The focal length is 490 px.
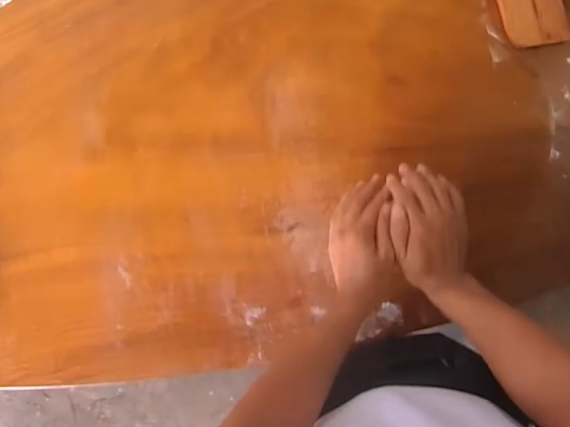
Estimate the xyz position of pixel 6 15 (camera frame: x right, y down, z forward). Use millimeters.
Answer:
(-519, -333, 732)

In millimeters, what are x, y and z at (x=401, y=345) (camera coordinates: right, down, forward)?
(136, 161, 564)

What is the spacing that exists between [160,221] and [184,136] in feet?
0.43

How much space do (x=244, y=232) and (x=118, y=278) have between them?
0.715 ft

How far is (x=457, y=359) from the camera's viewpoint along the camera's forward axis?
546mm

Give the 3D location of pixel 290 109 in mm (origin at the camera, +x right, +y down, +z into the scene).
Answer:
(7, -149, 699)

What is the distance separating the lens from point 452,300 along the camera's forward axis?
53.7 cm

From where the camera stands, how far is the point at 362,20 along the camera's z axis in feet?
2.25

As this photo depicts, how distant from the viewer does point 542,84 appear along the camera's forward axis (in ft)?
2.15

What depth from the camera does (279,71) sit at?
0.70 meters

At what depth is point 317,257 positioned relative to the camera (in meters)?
0.70

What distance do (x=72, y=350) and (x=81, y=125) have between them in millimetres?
366

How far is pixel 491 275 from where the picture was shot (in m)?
0.67

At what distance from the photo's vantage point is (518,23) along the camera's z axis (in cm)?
64.1

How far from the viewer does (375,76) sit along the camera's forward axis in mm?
685
